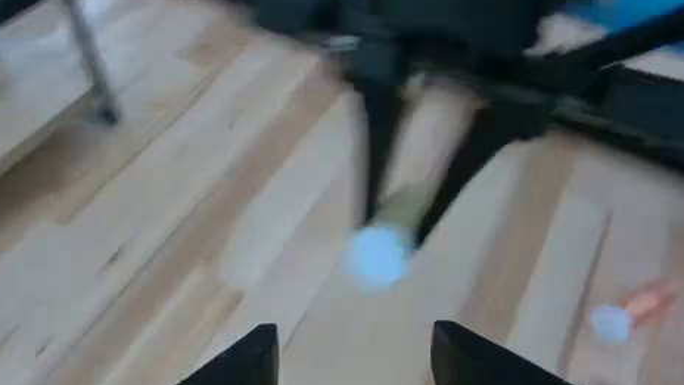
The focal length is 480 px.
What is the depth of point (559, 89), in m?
0.196
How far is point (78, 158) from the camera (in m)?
0.410
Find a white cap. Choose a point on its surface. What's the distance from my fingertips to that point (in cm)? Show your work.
Where the fingertips would meet: pixel (355, 345), depth ≈ 11.0 cm
White cap: pixel (609, 317), depth ≈ 34.9 cm
Ahead = object depth − fingertip depth = 34.9 − 11.0 = 23.9 cm
Right of the fingertips ≈ 21.0 cm
Down from the fingertips ≈ 2.3 cm
Straight-line distance = √(ahead² + right² + down²) = √(23.9² + 21.0² + 2.3²) = 31.9 cm
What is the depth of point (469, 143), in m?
0.204
